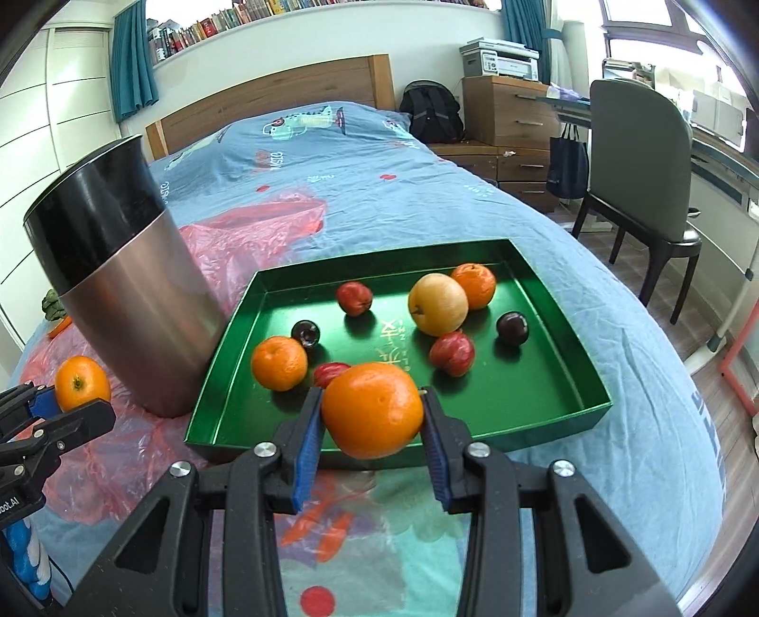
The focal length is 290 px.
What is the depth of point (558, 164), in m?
1.112
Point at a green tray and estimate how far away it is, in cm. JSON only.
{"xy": [541, 393], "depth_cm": 19.0}
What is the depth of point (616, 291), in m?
0.249
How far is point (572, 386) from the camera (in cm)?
18.5
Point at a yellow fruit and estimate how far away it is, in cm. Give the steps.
Pixel: (439, 305)
Edges: (412, 318), (463, 289)
Apparent size = √((463 - 412)² + (318 - 289)²) = 59 px
Actual size ≈ 4.8 cm
Depth = focal length × actual size / apparent size = 290 × 4.8 / 59 = 23.6 cm
